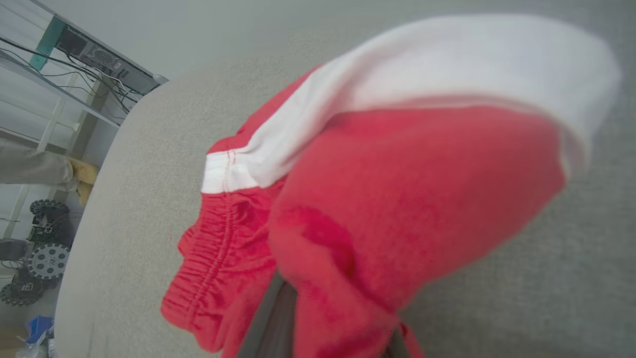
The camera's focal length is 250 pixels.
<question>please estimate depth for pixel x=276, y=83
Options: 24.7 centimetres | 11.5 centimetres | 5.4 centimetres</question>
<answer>24.7 centimetres</answer>
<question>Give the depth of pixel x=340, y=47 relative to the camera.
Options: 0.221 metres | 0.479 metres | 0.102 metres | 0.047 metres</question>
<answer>0.221 metres</answer>
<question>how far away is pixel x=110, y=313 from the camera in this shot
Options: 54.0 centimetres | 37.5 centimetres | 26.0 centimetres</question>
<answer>26.0 centimetres</answer>
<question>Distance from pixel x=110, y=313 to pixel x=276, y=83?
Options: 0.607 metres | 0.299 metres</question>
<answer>0.299 metres</answer>
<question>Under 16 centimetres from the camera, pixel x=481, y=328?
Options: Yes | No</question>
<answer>Yes</answer>
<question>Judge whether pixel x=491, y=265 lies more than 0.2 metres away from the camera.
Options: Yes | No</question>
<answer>No</answer>
